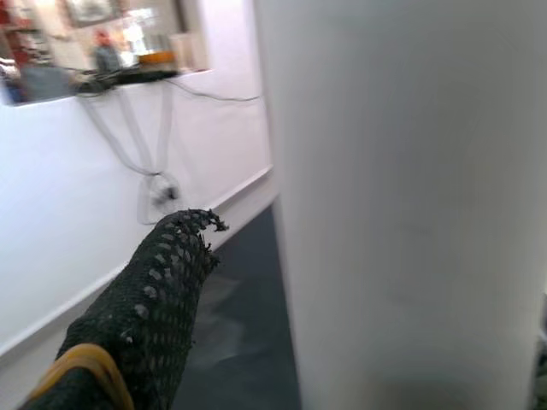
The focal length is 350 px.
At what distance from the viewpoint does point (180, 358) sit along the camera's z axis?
0.07 meters

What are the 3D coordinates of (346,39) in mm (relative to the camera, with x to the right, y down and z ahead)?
(13, -28, 60)

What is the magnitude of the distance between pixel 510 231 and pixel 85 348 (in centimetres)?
7.9

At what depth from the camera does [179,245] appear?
0.08 m

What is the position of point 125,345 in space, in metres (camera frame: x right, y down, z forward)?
(-0.028, 0.027, 0.065)

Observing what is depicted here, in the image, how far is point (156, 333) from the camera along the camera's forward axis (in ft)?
0.22

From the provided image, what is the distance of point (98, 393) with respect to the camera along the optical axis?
5.9 cm

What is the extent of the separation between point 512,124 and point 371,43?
0.083ft

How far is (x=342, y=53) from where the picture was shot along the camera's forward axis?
0.06 m

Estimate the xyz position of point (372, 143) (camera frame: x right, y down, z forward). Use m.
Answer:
(0.017, -0.010, 0.060)

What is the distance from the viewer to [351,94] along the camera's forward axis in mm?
61

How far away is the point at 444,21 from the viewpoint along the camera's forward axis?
0.05 m

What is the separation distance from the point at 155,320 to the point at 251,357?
0.918ft

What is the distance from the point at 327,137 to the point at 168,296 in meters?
0.04

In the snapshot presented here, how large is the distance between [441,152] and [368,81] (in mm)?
17

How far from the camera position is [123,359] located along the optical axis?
0.07 m

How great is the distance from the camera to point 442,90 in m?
0.05
